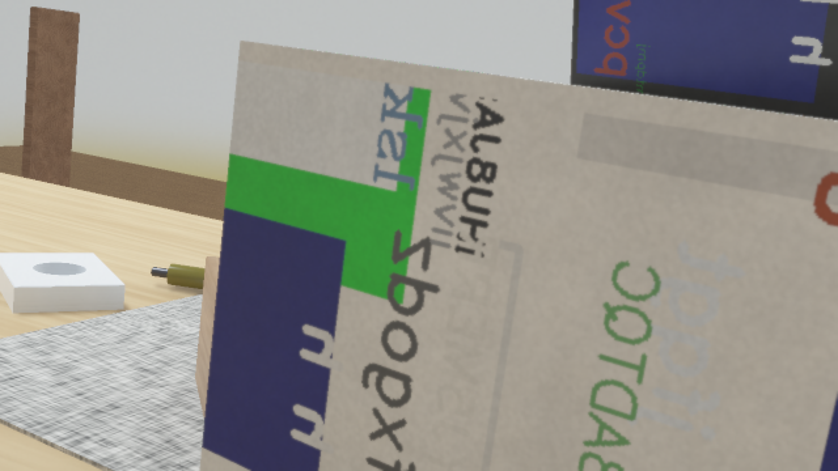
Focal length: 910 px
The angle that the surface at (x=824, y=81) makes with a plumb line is 16°.
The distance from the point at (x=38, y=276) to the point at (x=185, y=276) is 82mm.
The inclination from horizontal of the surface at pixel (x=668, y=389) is 90°.
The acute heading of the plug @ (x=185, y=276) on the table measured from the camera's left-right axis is 4°.
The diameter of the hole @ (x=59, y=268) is 27mm.
